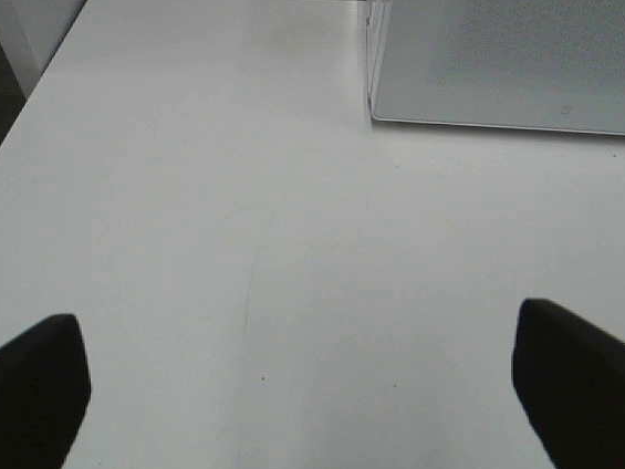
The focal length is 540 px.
what's the real distance the spot at x=298, y=222 to the spot at x=164, y=336

146 millimetres or so.

Guess how far the spot at x=409, y=458 is from the lens.

356 millimetres from the camera.

Along the viewing direction, how far away is the spot at x=219, y=154?

Looks like 519 millimetres.

i need the depth for the spot at x=298, y=222

Maybe 470 millimetres.

distance from camera to the spot at x=616, y=264?

The spot at x=616, y=264 sits about 454 millimetres away.

By how much does the camera's distance to the spot at x=164, y=336 exceed its distance to the spot at x=157, y=467?

54 millimetres.

Camera-to-spot at x=298, y=387 range?

Looks like 381 millimetres.

